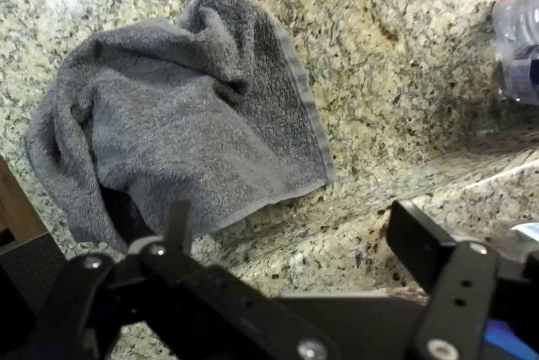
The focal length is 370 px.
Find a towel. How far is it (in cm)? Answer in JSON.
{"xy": [202, 135], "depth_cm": 34.0}
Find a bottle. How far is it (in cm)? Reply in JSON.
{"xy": [521, 237], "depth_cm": 33.0}
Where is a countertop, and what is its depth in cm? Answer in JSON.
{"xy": [332, 257], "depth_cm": 38.1}
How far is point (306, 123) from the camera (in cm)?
45.3
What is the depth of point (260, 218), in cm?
49.8
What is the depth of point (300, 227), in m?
0.447
